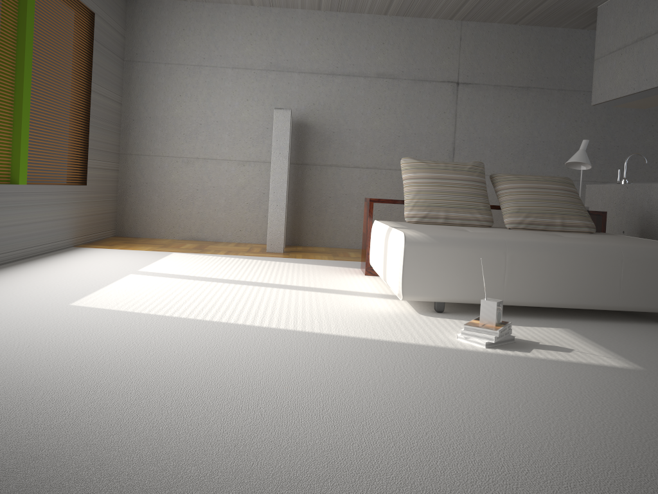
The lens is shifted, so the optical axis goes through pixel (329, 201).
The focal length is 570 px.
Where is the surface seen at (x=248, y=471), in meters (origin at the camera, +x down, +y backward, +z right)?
(0.73, -1.54, -0.22)

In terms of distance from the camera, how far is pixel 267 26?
24.7ft

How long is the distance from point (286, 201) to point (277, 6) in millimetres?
2578

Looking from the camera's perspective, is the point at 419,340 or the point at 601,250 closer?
the point at 419,340

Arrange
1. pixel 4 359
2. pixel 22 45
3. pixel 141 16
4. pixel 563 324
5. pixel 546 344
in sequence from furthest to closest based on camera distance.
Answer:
pixel 141 16 > pixel 22 45 > pixel 563 324 > pixel 546 344 > pixel 4 359

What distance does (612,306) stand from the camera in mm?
3727

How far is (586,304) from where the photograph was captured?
12.2 feet

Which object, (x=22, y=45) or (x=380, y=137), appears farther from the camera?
(x=380, y=137)

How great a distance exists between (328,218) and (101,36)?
3.55 m

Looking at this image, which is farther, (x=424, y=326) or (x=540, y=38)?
(x=540, y=38)

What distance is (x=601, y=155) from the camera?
7773 mm

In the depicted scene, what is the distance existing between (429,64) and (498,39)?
1007 millimetres

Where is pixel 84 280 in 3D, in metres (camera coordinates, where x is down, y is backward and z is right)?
(0.58, -4.21, -1.81)

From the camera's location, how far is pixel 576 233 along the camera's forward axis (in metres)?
4.90

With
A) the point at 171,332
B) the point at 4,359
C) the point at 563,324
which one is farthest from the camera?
the point at 563,324

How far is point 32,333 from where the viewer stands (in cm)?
274

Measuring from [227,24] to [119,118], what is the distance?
1.88 metres

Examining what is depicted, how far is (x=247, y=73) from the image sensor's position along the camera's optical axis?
7.53 metres

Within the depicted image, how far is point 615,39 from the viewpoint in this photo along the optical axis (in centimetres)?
637

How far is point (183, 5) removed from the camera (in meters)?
7.47

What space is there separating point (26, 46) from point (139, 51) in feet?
8.76

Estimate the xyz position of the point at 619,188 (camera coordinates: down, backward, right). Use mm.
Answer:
(-144, -6142, 3137)

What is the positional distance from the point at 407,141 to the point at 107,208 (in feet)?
13.0
